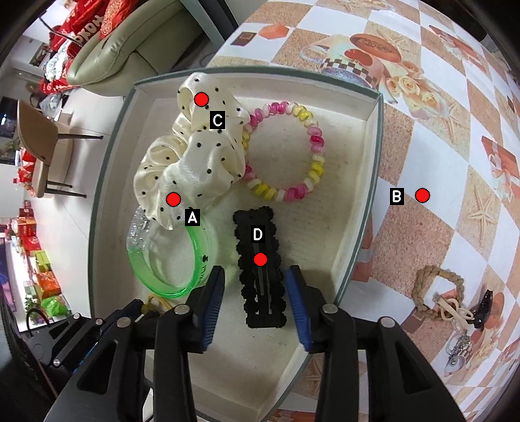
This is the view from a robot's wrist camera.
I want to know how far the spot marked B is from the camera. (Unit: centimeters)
10.7
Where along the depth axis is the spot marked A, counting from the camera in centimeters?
10.3
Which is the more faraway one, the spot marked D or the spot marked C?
spot marked D
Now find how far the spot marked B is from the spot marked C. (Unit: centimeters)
15.9
